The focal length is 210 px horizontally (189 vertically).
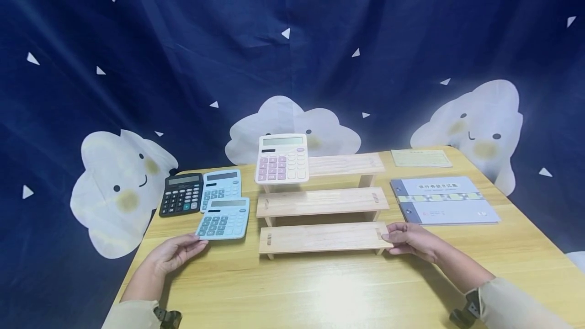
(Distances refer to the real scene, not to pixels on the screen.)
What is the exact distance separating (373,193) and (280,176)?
22.3 centimetres

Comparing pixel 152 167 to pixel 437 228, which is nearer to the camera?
pixel 437 228

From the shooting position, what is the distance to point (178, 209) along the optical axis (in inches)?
24.87

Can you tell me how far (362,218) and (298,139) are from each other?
0.29m

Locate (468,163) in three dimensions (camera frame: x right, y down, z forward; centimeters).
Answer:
(54.7, -0.1, 67.3)

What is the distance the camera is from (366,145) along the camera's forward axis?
2.447ft

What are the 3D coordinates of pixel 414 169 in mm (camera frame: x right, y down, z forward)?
(378, 19, 678)

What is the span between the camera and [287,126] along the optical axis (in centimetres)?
66.1

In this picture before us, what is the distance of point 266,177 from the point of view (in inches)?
18.35

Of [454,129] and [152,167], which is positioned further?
[454,129]

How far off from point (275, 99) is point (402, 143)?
46.3 cm

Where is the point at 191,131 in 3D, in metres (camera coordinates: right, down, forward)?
(-0.314, -0.111, 0.648)

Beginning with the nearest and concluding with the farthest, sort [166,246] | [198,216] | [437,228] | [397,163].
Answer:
[166,246], [437,228], [198,216], [397,163]

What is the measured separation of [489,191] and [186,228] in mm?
837

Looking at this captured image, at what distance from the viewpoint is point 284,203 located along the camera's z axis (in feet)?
1.64

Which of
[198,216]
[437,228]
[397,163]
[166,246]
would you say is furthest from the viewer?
[397,163]

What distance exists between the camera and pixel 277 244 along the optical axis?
1.593 ft

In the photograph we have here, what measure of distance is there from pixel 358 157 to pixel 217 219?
0.40 meters

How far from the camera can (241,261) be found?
51.8cm

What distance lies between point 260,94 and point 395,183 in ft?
1.59

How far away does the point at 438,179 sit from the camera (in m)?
0.63

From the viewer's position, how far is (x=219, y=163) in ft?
2.49
